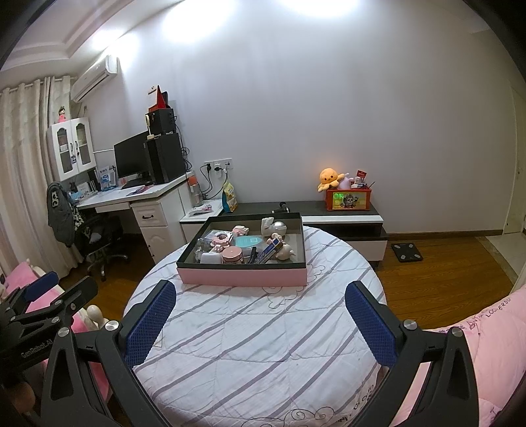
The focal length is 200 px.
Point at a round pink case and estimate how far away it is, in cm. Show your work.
Position in the image: (232, 255)
Edge pixels: (221, 254), (242, 254)
Size in pixels = 242 - 221 = 21 px
Real size: about 4.6 cm
Distance = focal length * real size / size in pixels = 200 * 4.6 / 21 = 43.8 cm
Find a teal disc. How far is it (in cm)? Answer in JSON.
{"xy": [250, 240], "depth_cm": 49.4}
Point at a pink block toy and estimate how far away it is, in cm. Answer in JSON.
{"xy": [221, 239], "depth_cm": 50.1}
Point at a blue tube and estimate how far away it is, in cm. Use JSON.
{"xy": [270, 250], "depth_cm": 44.1}
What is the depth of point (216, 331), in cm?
30.9
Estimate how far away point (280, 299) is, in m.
0.365
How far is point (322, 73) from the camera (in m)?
1.106
